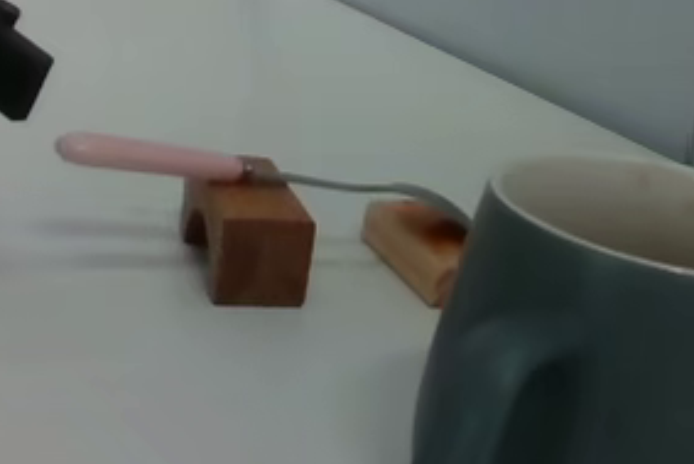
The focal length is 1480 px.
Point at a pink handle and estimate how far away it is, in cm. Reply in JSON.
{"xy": [94, 150], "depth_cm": 45.4}
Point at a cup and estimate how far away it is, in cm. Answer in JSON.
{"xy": [616, 428], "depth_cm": 30.4}
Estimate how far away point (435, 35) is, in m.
0.849
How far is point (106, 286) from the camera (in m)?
0.450
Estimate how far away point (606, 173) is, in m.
0.366
